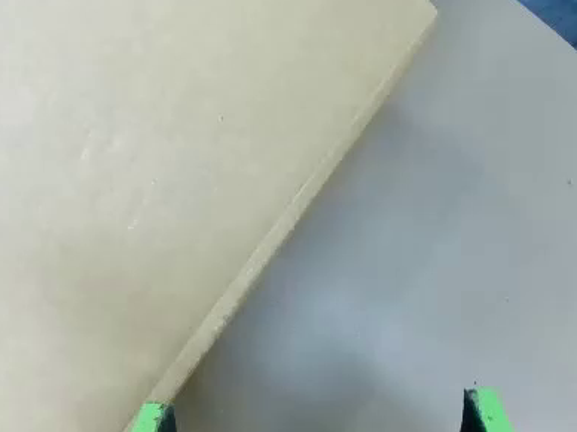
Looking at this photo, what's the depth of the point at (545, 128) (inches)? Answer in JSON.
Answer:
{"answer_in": 11.7}
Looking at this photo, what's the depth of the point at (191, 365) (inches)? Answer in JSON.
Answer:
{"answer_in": 5.8}
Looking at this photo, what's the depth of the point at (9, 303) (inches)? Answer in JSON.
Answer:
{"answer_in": 5.0}
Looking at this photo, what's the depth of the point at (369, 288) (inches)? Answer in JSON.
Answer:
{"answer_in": 10.4}
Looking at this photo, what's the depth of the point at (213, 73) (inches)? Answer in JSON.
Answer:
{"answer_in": 5.9}
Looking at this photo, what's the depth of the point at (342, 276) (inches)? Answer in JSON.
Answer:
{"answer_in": 10.4}
